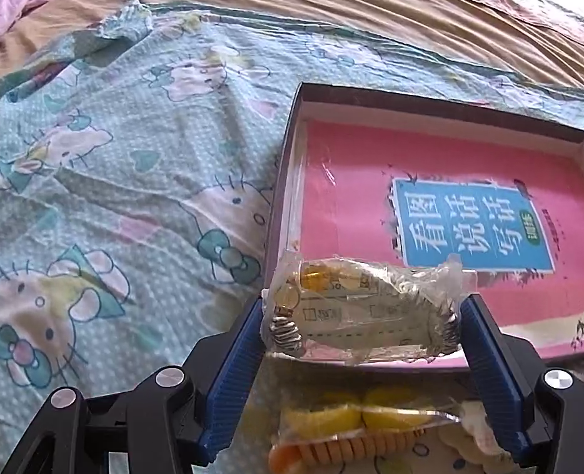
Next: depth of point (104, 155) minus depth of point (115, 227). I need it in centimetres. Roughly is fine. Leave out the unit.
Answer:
4
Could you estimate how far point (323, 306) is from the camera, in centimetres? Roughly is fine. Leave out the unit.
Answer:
11
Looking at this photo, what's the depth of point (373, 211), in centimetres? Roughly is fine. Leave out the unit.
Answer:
27
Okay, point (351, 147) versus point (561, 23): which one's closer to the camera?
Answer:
point (351, 147)
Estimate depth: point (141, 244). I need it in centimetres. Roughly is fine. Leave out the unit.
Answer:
25
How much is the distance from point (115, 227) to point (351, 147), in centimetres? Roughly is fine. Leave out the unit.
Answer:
20
